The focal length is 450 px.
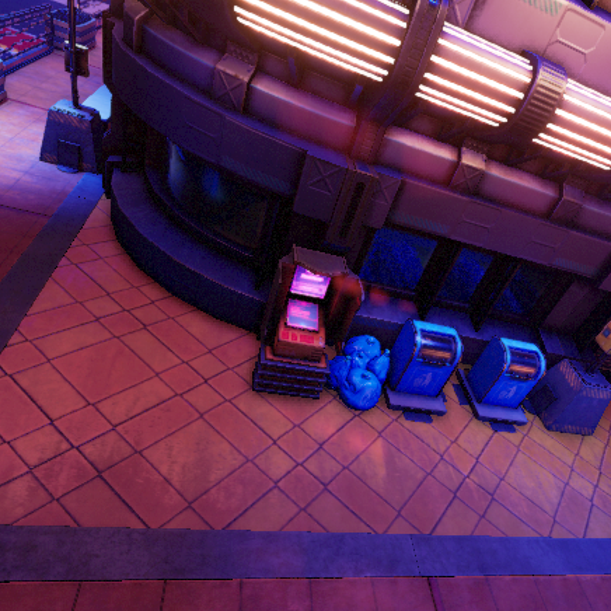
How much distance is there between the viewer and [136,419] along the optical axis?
5.52 meters

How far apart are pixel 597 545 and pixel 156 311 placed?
24.1 feet

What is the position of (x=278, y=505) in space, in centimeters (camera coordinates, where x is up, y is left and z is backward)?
(-232, 30, -502)

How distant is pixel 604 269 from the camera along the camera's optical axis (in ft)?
23.9

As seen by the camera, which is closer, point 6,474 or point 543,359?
point 6,474

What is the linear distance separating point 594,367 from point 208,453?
6546mm

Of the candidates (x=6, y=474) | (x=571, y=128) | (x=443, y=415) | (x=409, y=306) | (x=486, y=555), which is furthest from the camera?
(x=409, y=306)

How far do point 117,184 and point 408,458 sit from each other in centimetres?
694

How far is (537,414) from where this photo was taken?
25.1 feet

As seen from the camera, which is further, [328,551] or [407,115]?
[407,115]

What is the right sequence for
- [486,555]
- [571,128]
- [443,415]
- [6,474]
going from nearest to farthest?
1. [6,474]
2. [486,555]
3. [571,128]
4. [443,415]

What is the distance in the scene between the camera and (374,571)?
181 inches

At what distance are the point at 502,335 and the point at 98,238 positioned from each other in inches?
296

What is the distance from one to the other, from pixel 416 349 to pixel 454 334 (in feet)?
2.60

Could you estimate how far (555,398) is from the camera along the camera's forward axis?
742cm

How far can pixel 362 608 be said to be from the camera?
14.0 ft

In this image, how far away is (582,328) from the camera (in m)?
8.67

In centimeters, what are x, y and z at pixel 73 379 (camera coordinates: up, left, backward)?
(-95, 280, -579)

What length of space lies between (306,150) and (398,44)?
1562 mm

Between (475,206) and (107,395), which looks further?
(475,206)

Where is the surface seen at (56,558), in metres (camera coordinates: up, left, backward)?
(-2.29, 2.21, -4.08)

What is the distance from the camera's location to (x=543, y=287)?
8315 millimetres

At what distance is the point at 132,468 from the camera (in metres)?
4.98
